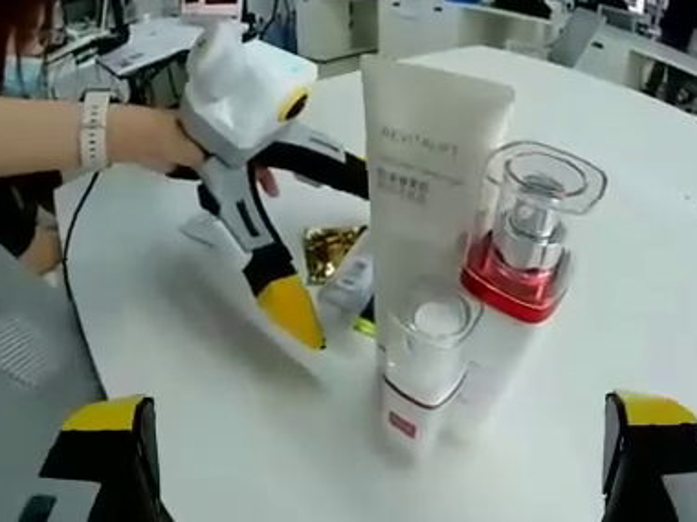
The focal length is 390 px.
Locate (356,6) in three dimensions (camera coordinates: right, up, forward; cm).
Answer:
(3.7, 240.9, 312.3)

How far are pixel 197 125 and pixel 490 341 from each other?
20.4cm

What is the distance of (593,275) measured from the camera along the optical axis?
0.29 meters

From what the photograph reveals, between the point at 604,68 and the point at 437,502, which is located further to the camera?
the point at 604,68

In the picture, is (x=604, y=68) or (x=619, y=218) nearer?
(x=619, y=218)

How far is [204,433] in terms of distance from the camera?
21.6 cm

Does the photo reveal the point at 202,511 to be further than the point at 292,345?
No

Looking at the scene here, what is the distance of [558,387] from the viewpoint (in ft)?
0.72

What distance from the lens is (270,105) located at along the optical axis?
0.685 ft

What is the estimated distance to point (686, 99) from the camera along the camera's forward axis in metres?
1.91

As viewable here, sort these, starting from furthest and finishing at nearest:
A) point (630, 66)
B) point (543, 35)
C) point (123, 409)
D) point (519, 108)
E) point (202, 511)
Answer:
1. point (543, 35)
2. point (630, 66)
3. point (519, 108)
4. point (202, 511)
5. point (123, 409)

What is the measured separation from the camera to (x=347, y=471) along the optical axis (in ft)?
0.65

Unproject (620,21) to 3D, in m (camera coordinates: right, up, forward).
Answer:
(2.438, 2.143, 2.361)

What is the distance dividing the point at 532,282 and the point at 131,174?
0.52 metres

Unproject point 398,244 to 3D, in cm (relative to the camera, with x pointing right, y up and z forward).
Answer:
(2.1, 0.7, 16.4)

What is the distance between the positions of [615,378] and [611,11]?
386.3 cm

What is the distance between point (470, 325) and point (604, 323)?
20.6 centimetres

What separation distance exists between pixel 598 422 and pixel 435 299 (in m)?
0.17

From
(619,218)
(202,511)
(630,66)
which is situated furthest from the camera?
(630,66)

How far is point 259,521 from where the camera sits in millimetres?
175

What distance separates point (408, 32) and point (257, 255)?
9.238ft

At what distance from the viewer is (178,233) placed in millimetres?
368

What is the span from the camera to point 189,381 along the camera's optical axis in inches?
9.62
